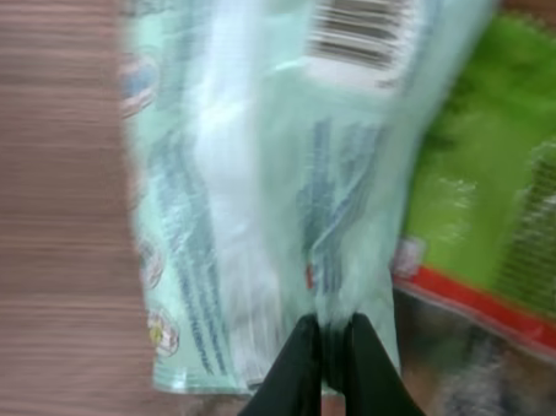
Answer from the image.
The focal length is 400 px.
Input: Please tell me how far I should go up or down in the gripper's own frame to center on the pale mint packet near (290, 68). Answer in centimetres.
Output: Up: 5.7 centimetres
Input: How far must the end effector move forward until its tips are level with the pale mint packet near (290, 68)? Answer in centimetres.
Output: 3.5 centimetres
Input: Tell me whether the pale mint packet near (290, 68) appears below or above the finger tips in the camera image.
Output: Above
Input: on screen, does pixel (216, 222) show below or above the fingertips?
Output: Above
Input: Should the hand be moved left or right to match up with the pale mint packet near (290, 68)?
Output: Left
